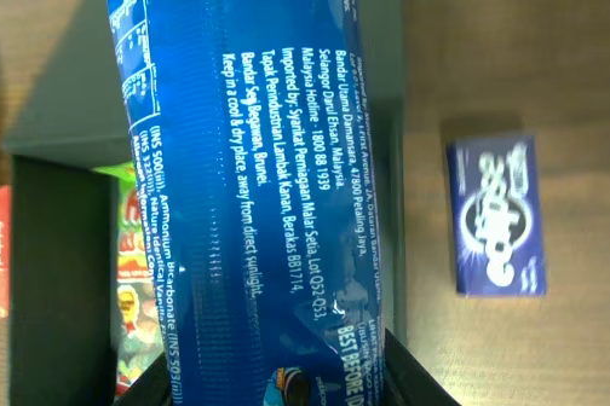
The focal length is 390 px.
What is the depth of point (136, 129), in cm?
6.6
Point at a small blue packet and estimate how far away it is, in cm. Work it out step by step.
Position in the image: (493, 167)
Edge pixels: (490, 138), (502, 295)
Span in pixels = sqrt((502 - 490)^2 + (295 - 138)^2) = 157 px
Actual span: about 7.5 cm
Depth = focal length * actual span / span in pixels = 390 * 7.5 / 157 = 18.6 cm
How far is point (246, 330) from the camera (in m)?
0.061
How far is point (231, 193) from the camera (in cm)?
6.0
